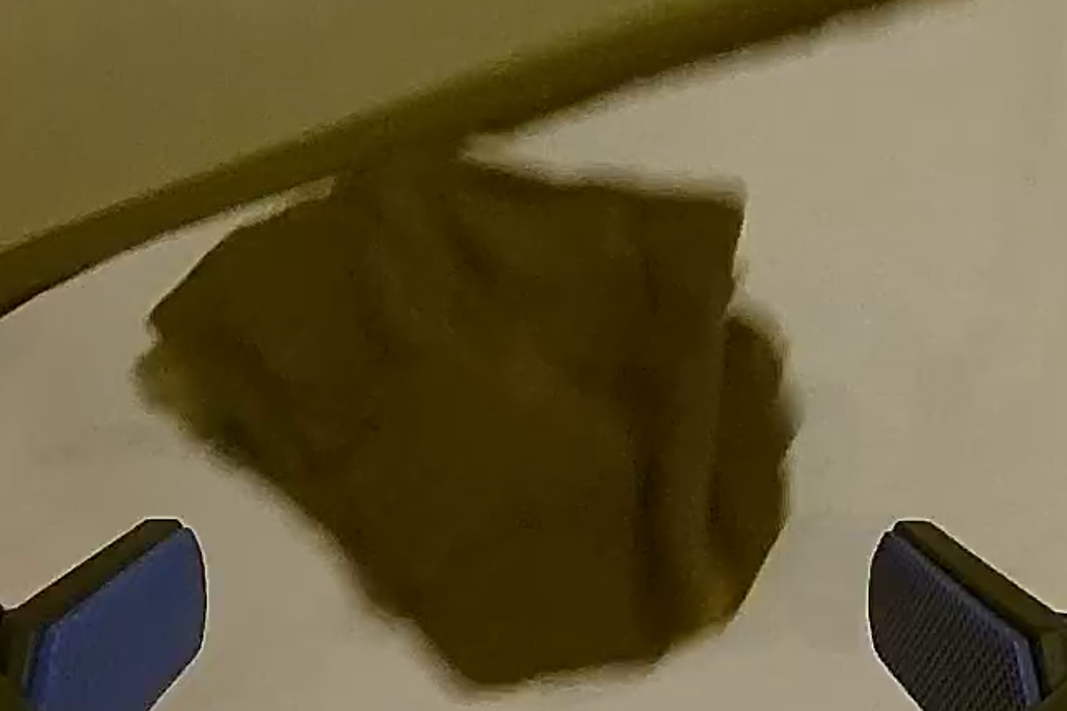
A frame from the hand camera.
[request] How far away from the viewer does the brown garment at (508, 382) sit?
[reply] 51.7 centimeters.
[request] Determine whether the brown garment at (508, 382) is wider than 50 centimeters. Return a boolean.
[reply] False
